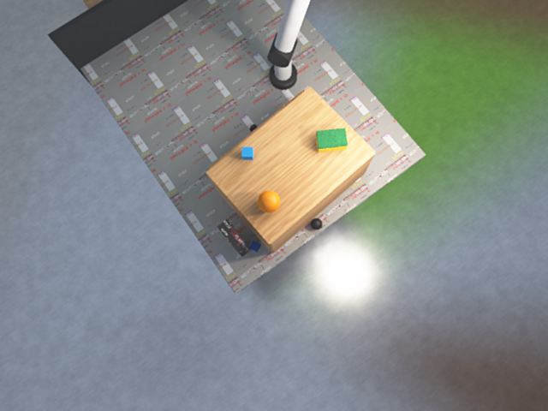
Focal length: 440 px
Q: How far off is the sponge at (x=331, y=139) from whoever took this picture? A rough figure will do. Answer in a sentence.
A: The sponge at (x=331, y=139) has a depth from the camera of 1.3 m.
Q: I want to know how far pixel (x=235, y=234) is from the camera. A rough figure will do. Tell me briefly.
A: The z-distance from the camera to pixel (x=235, y=234) is 1.3 m.
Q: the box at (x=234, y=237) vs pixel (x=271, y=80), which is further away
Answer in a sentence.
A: Of the pair the box at (x=234, y=237) and pixel (x=271, y=80), the one farther out is pixel (x=271, y=80).
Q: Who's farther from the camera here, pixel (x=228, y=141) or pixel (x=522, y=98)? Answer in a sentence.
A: Measured from the camera, the farther of pixel (x=228, y=141) and pixel (x=522, y=98) is pixel (x=522, y=98).
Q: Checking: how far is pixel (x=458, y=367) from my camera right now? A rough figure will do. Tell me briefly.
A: The image puts pixel (x=458, y=367) at a depth of 2.1 m.
